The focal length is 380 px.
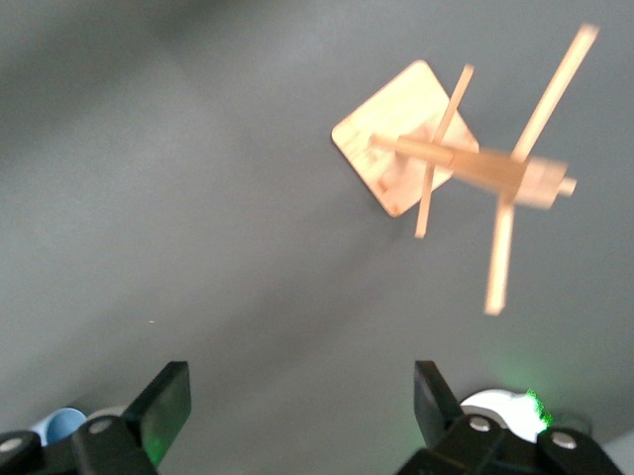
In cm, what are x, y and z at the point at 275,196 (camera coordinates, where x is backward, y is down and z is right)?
(-57.1, -6.3, -6.5)

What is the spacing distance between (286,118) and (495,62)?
30.3 centimetres

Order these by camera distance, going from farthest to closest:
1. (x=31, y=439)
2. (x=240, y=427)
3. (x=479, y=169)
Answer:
(x=240, y=427) > (x=479, y=169) > (x=31, y=439)

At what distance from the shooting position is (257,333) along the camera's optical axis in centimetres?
63.7

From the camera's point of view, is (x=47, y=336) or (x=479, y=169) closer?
(x=479, y=169)

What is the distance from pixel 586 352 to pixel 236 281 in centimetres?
63.4

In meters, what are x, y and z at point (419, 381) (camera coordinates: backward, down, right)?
(-0.140, 0.052, 0.037)

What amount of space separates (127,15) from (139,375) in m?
0.55

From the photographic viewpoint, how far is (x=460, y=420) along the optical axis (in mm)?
110

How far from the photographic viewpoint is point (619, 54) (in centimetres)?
53.9

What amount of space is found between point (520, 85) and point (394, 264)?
31.8cm

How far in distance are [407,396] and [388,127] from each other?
472 mm

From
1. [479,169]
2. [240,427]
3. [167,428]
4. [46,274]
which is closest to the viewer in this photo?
[167,428]

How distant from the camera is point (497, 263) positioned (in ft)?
0.91

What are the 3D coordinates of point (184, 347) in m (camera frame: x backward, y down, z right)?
(-0.638, 0.182, -0.226)

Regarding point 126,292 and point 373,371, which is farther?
point 373,371

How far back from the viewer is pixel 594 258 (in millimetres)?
630

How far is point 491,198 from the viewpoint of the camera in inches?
23.24

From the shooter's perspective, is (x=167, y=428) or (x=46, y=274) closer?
(x=167, y=428)

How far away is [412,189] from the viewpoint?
22.36 inches

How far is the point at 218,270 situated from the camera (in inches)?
23.64

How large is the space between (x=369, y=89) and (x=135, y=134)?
1.093 feet

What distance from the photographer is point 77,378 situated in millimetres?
643
